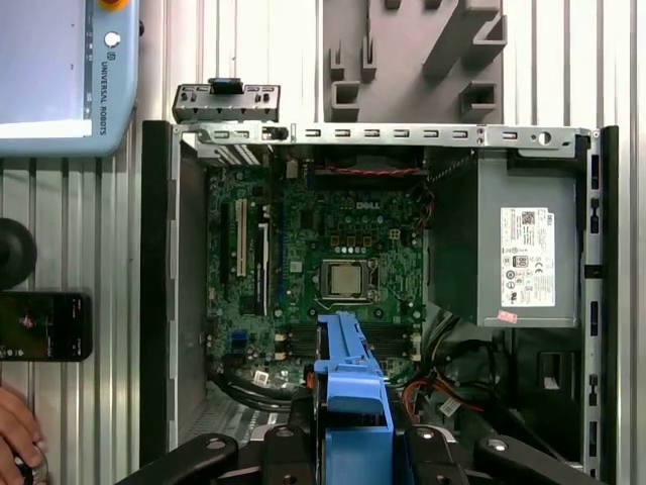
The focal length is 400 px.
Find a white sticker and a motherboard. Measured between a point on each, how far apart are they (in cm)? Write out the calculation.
White sticker: at (528, 275), depth: about 31.0 cm
Motherboard: at (299, 252), depth: about 45.2 cm
Difference in the image plane: about 18.8 cm
Depth difference = 45.2 - 31.0 = 14.2 cm
Straight-line distance = sqrt(difference in the image plane^2 + depth difference^2) = sqrt(18.8^2 + 14.2^2) = 23.6 cm
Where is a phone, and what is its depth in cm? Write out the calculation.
Position in the image: (45, 327)
Edges: (46, 293), (46, 361)
Size in pixels = 361 - 293 = 68 px
Real size: about 7.8 cm
Distance = focal length * real size / size in pixels = 400 * 7.8 / 68 = 45.9 cm
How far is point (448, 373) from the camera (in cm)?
45.5
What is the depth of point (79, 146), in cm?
43.2
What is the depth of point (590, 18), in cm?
47.1
